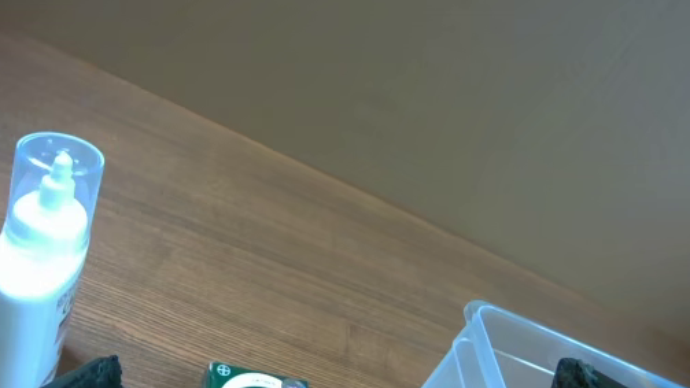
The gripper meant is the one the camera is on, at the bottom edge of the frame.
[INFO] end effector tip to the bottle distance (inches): 5.0
